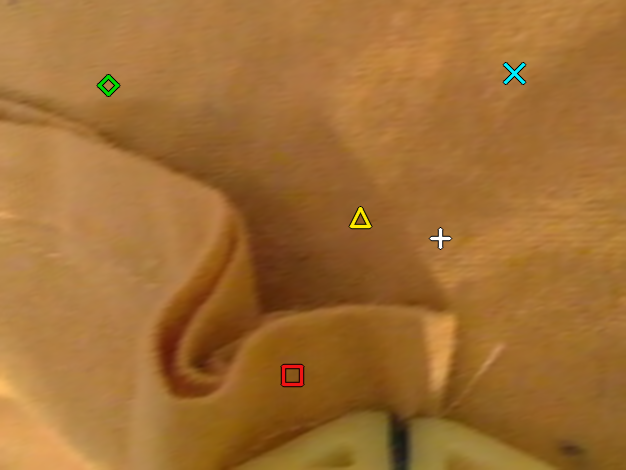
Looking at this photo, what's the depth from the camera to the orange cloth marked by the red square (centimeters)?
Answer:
8.8 centimeters
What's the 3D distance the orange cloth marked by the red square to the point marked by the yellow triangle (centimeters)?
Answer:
1.8 centimeters
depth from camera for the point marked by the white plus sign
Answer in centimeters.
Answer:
8.8 centimeters
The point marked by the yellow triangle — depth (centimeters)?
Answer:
9.2 centimeters
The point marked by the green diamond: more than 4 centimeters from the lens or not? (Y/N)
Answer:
Y
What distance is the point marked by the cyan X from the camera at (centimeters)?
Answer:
7.9 centimeters
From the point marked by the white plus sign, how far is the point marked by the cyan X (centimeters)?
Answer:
1.9 centimeters
